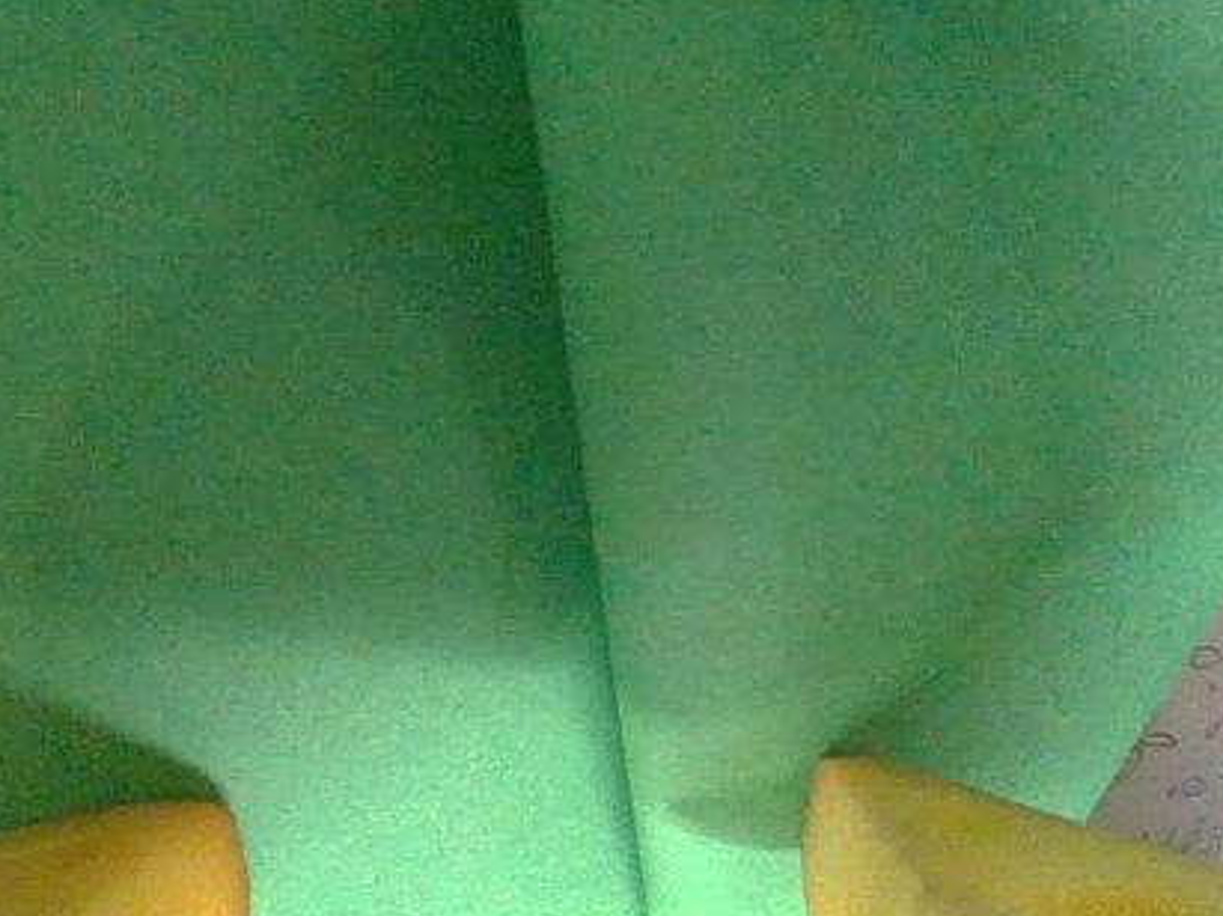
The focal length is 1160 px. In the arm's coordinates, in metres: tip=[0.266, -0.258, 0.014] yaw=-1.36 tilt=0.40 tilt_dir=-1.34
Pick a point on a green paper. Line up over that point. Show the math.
Green paper: pixel (200, 281)
Going straight down, the gripper lands at: (477, 787)
Error right in the image ≈ -0.017 m
Error up in the image ≈ 0.048 m
Image right, in the arm's axes = (cos(yaw), sin(yaw)) = (cos(-1.36), sin(-1.36)) = (0.209, -0.978)
Image up, in the arm's axes = (-sin(yaw), cos(yaw)) = (0.978, 0.209)
Move = error right × image right + error up × image up = -0.017 × (0.209, -0.978) + 0.048 × (0.978, 0.209) = (0.043, 0.027) m
New position = tip + move = (0.266, -0.258) + (0.043, 0.027) = (0.309, -0.231) m
Length of the move = √(0.043² + 0.027²) = 0.051 m
Lined up to begin with (within 0.02 m)? 0.051 ≥ 0.02, so no
